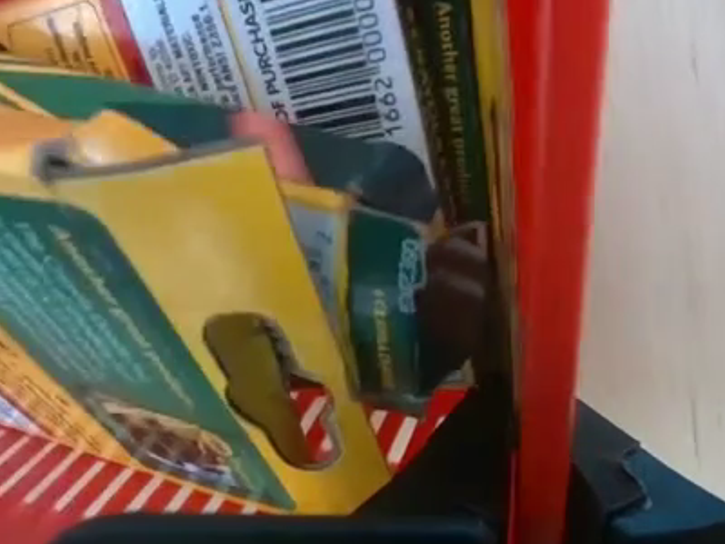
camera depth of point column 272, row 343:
10.0 cm
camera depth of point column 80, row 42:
11.8 cm
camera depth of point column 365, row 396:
10.4 cm
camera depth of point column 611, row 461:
6.6 cm
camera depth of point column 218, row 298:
9.8 cm
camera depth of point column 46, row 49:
12.2 cm
